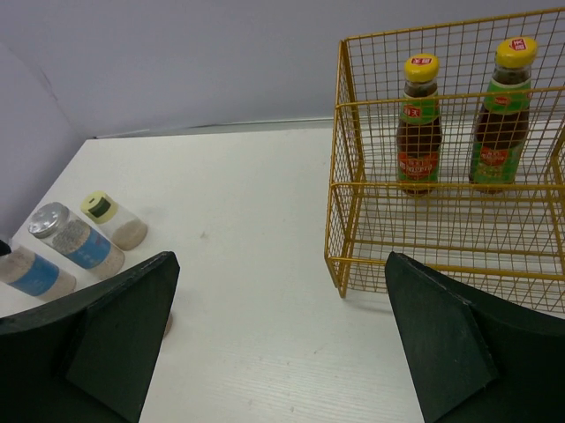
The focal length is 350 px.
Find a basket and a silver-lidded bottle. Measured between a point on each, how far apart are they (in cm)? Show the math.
Basket: at (497, 242), depth ≈ 43.7 cm
Silver-lidded bottle: at (54, 224), depth ≈ 48.8 cm
Difference across the image ≈ 59.6 cm
Depth difference = 48.8 - 43.7 = 5.1 cm
Distance = √(difference across the image² + depth difference²) = √(59.6² + 5.1²) = 59.8 cm
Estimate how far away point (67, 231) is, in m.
0.506
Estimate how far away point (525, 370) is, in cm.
6.1
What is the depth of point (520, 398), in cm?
6.4
